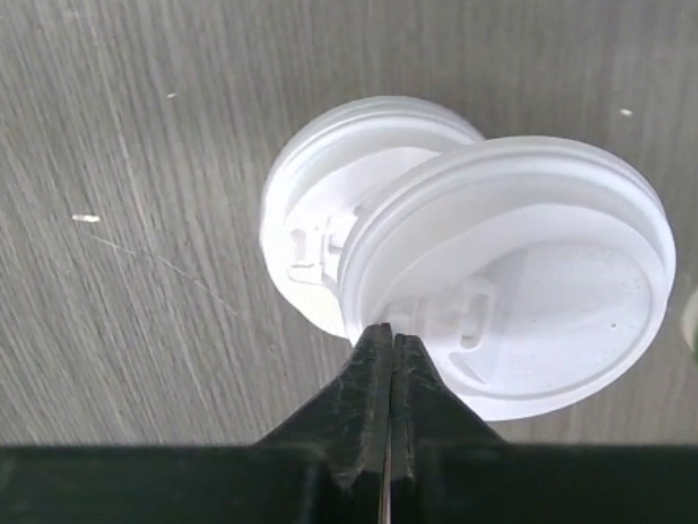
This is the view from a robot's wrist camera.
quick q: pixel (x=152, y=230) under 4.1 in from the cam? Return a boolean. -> False
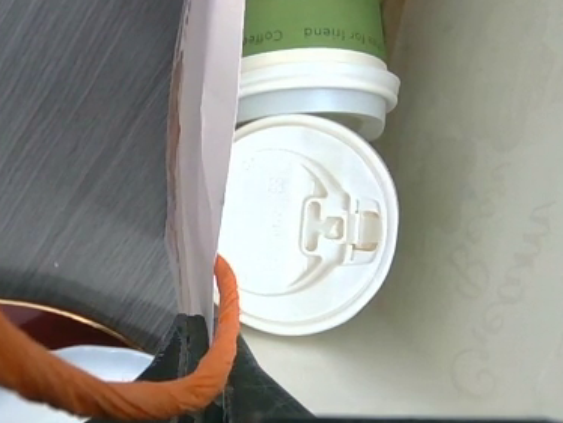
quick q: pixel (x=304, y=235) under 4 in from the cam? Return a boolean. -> False
